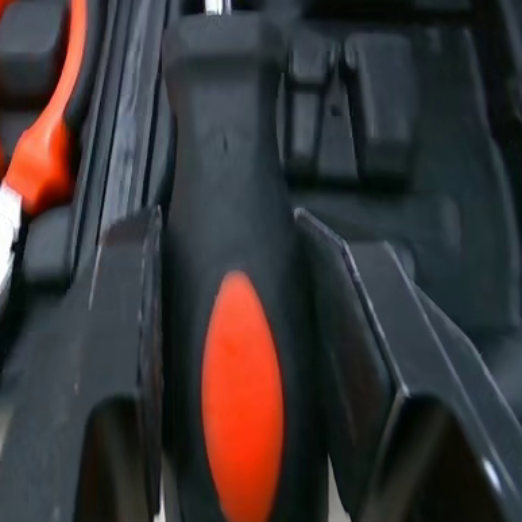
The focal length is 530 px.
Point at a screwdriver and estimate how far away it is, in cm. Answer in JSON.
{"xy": [235, 399], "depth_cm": 6.7}
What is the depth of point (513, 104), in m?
0.156
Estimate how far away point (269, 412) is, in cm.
6.6
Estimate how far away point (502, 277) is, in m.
0.144
